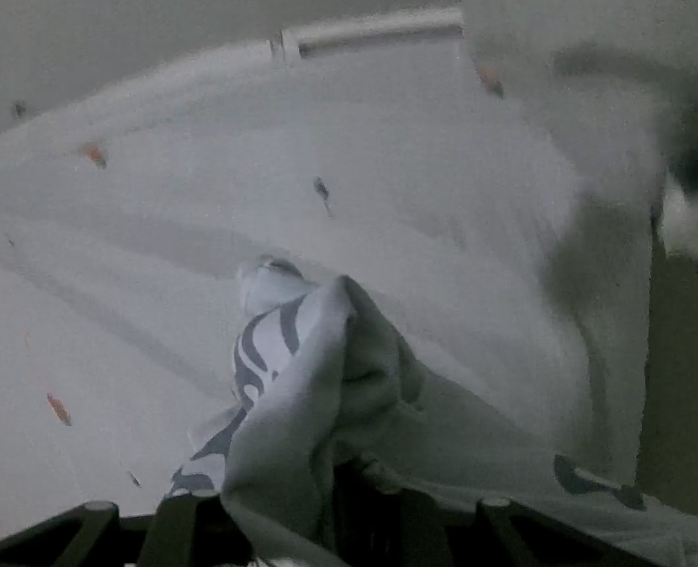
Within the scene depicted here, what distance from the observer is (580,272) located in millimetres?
545

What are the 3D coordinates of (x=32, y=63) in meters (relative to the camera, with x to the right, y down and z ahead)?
(-0.373, -0.287, 0.467)

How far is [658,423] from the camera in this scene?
54.8 cm

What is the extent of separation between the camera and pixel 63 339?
2.288 feet

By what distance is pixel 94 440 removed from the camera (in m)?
0.734

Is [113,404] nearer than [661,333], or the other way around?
[661,333]

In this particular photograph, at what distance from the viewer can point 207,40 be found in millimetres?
538

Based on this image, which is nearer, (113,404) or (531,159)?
(531,159)

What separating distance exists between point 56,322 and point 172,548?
766mm

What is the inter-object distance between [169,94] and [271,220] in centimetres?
22.1

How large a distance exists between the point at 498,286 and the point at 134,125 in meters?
0.512

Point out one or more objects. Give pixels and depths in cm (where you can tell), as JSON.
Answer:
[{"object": "white pipe", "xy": [376, 35], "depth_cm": 52.5}, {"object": "blurred white cloth", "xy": [607, 58]}]

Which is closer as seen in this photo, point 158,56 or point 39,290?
point 158,56

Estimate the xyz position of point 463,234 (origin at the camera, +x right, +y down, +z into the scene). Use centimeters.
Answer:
(13.2, -5.8, 55.8)

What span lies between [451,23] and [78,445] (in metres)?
0.874

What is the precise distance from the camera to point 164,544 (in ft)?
0.221

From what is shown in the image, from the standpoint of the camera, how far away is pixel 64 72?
522 millimetres

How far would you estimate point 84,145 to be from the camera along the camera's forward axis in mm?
618
